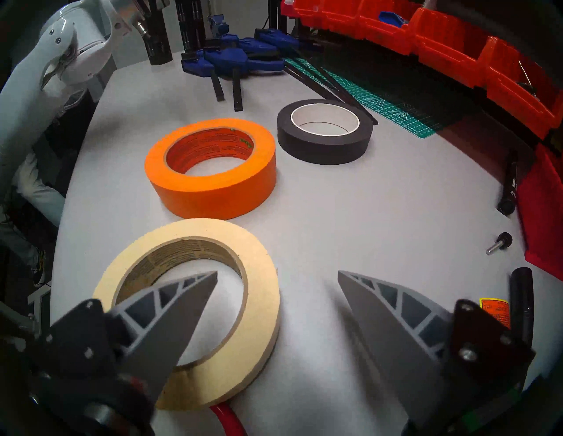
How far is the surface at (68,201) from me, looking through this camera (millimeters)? about 205 mm
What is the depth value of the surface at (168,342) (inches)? about 2.9 in
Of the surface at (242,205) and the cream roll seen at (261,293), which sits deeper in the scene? the surface at (242,205)
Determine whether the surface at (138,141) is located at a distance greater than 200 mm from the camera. yep
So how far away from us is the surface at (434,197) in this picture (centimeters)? about 19.7 cm
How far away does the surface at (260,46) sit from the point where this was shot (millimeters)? about 463 mm
